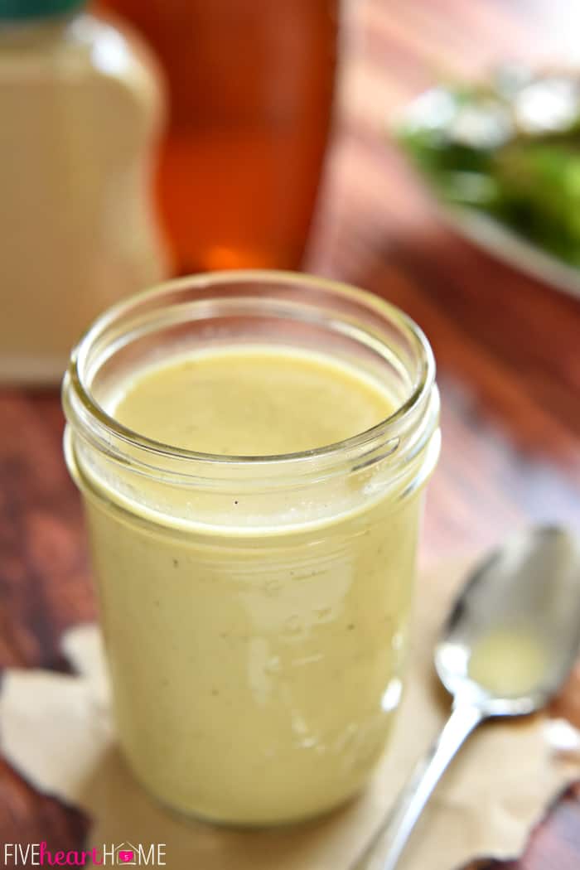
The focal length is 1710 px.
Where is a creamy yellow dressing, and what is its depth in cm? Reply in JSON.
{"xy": [253, 604], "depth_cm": 32.4}
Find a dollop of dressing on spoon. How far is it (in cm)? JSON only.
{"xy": [508, 662], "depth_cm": 38.9}
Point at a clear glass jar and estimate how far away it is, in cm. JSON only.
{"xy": [259, 572], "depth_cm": 31.9}
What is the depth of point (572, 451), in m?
0.471
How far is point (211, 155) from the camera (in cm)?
51.3
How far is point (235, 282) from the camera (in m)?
0.370
